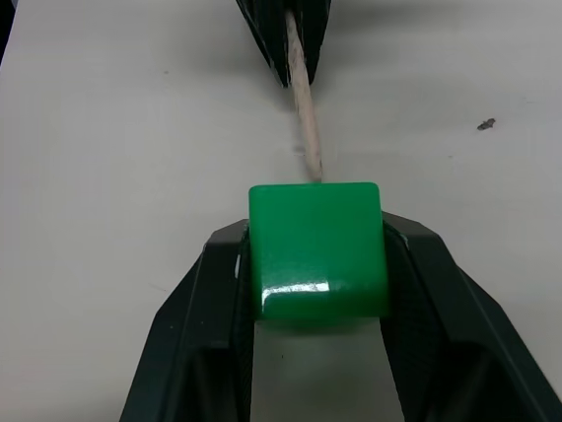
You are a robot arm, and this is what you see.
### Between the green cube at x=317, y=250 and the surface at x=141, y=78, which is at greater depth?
surface at x=141, y=78

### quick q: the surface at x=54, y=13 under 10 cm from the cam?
no

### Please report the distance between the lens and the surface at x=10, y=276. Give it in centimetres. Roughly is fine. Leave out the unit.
10

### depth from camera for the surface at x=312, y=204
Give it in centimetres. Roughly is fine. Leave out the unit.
8

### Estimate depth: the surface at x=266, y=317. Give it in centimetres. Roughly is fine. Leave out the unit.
8

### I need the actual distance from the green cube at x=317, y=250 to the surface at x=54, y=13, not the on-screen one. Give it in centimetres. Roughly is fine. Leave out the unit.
14

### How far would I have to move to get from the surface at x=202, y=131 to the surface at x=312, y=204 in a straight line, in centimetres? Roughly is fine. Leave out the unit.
5

